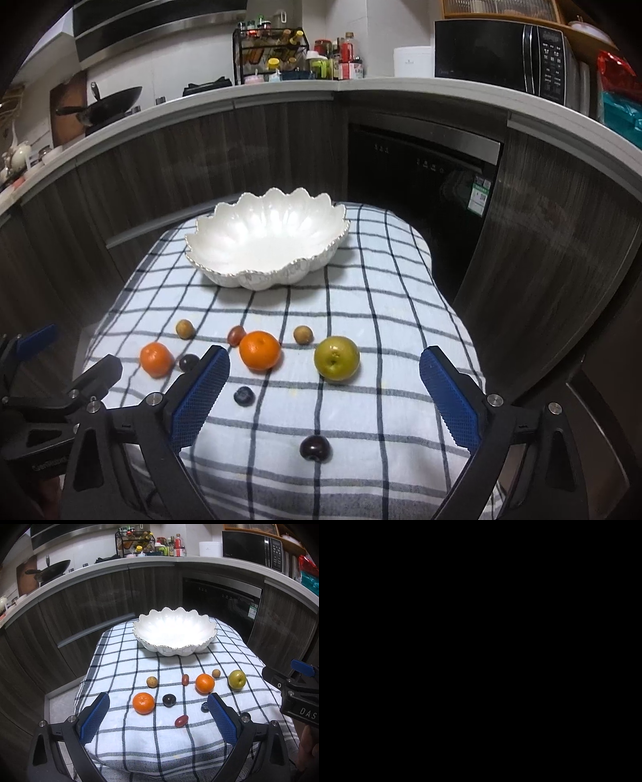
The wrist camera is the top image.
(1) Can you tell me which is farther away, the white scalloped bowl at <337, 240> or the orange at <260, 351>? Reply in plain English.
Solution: Comparing how far the white scalloped bowl at <337, 240> and the orange at <260, 351> are from the camera, the farther is the white scalloped bowl.
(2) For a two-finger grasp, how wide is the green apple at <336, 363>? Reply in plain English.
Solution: For the green apple at <336, 363>, the width is 4.7 centimetres.
